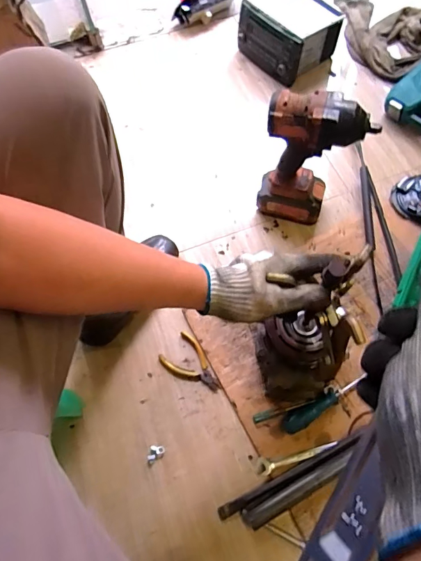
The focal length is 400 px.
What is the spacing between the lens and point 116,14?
115.2 centimetres

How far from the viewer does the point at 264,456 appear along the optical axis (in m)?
0.651

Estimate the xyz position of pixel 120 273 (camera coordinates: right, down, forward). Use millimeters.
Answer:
(-80, -7, 364)

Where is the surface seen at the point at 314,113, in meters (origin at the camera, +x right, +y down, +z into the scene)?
(0.155, -0.248, 0.581)

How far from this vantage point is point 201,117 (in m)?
1.004

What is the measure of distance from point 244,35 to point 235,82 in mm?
124

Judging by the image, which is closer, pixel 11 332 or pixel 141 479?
pixel 11 332

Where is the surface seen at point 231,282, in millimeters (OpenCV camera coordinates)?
(22, 1, 423)

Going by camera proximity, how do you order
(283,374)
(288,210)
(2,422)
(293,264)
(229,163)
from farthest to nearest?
(229,163)
(288,210)
(283,374)
(293,264)
(2,422)

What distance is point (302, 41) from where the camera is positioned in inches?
35.33

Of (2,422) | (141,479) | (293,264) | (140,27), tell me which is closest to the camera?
(2,422)

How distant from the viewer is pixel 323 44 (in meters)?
1.010

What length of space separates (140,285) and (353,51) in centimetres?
103.7

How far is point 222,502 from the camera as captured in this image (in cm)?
64.3

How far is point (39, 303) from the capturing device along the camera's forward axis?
343 mm

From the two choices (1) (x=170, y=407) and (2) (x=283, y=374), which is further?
(1) (x=170, y=407)

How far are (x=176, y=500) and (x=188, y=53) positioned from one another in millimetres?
1059

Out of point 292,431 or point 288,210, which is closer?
point 292,431

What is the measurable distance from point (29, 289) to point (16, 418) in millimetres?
107

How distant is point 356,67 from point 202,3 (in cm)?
46.3

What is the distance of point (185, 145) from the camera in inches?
38.03

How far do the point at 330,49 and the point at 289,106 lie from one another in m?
0.593

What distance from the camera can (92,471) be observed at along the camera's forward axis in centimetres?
66.6
